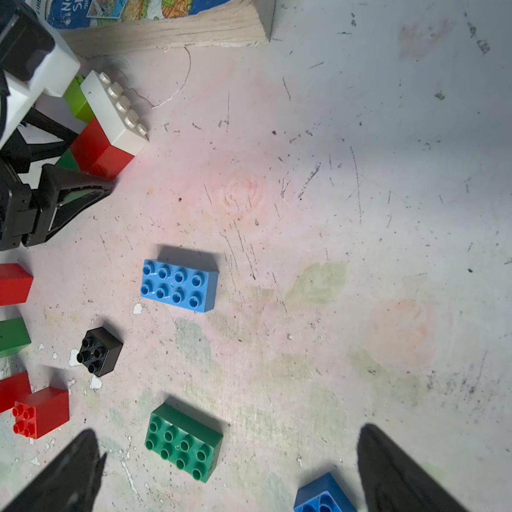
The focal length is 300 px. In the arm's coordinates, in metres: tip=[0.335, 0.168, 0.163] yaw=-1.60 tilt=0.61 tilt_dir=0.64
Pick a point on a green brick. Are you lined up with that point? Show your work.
Green brick: at (179, 439)
Where the gripper would land if lowered straight down: (302, 336)
Gap right in the picture ≈ -0.100 m
Gap up in the picture ≈ -0.087 m
Picture right, in the arm's axes = (cos(yaw), sin(yaw)) = (cos(-1.60), sin(-1.60)) = (-0.029, -1.000)
Picture up, in the arm's axes = (-sin(yaw), cos(yaw)) = (1.000, -0.029)
Move = gap right × picture right + gap up × picture up = -0.100 × (-0.029, -1.000) + (-0.087) × (1.000, -0.029) = (-0.084, 0.103) m
New position = tip + move = (0.335, 0.168) + (-0.084, 0.103) = (0.251, 0.271) m
Length of the move = √((-0.084)² + 0.103²) = 0.133 m
Lined up (within 0.02 m)? 0.133 ≥ 0.02, so no
